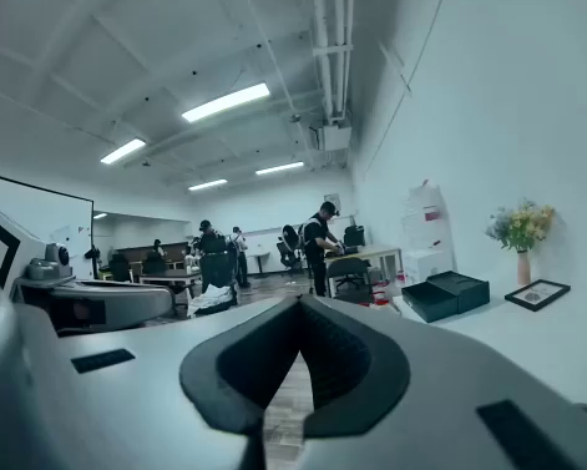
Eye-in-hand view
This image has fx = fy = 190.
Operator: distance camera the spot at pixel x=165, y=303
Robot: approximately 0.5 ft
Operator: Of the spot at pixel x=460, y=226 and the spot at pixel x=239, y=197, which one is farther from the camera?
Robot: the spot at pixel x=239, y=197
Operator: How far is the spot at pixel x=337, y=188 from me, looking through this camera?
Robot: approximately 15.9 ft
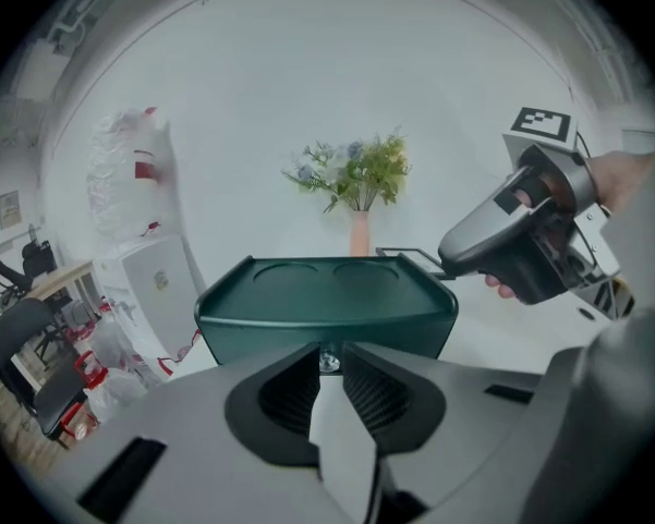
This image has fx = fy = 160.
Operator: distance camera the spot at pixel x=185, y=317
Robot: approximately 1.7 ft
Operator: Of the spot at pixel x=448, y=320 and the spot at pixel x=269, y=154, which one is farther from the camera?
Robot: the spot at pixel x=269, y=154
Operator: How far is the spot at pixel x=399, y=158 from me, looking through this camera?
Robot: approximately 1.0 ft
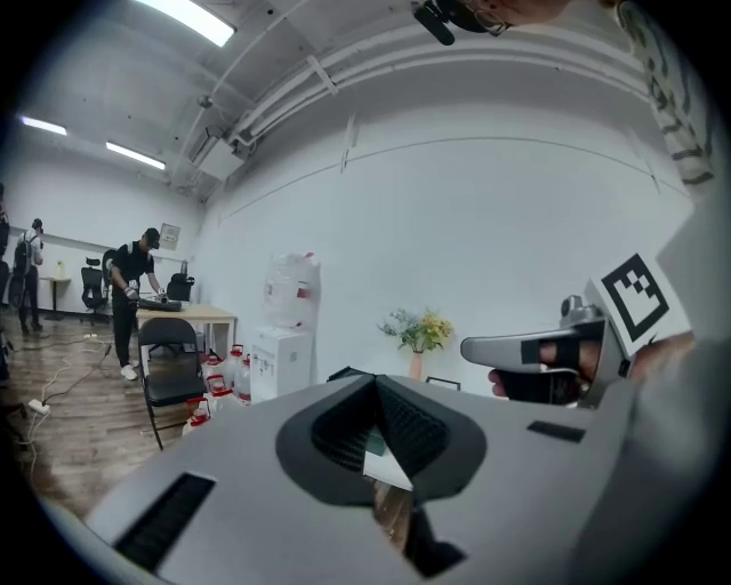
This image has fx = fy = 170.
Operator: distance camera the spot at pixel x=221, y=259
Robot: approximately 6.6 ft
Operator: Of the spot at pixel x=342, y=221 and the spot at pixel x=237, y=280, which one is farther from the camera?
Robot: the spot at pixel x=237, y=280
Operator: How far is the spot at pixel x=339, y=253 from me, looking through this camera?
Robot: approximately 3.5 ft
